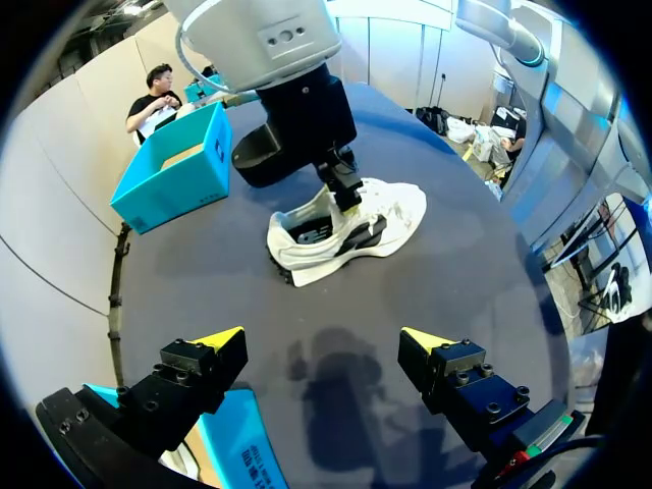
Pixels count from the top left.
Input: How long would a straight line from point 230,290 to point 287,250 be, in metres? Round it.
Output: 0.15m.
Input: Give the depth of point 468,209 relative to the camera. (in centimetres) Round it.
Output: 40cm.
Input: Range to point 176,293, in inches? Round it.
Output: 14in.
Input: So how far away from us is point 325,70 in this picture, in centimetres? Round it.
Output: 12cm.
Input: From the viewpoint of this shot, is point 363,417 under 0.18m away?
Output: No.
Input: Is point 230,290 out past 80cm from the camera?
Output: No.
